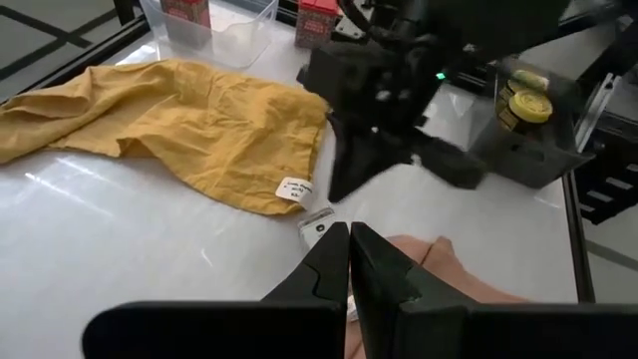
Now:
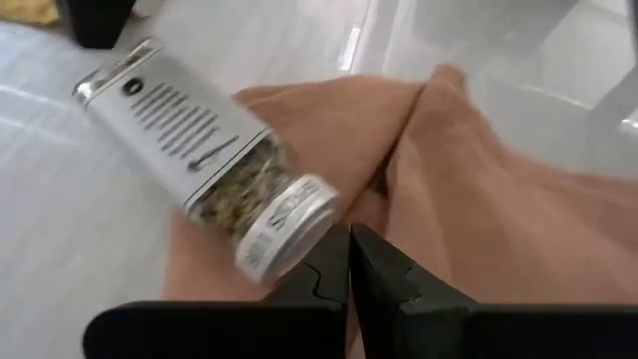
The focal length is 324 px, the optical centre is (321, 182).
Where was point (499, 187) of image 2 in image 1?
hidden
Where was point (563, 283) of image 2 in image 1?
out of view
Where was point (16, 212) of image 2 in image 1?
hidden
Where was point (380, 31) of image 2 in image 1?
[424, 223]
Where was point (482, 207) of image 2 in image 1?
hidden
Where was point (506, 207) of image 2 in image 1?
hidden
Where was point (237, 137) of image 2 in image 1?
hidden
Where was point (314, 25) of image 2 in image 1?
[390, 219]
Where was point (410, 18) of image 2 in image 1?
[439, 216]
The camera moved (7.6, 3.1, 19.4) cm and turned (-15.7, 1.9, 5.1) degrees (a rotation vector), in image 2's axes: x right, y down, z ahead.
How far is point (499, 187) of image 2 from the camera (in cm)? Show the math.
In image 1: hidden, so can't triangulate
Estimated depth ~ 15.7 cm
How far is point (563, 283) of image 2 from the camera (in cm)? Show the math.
In image 1: out of view, so can't triangulate
Estimated depth ~ 13.8 cm
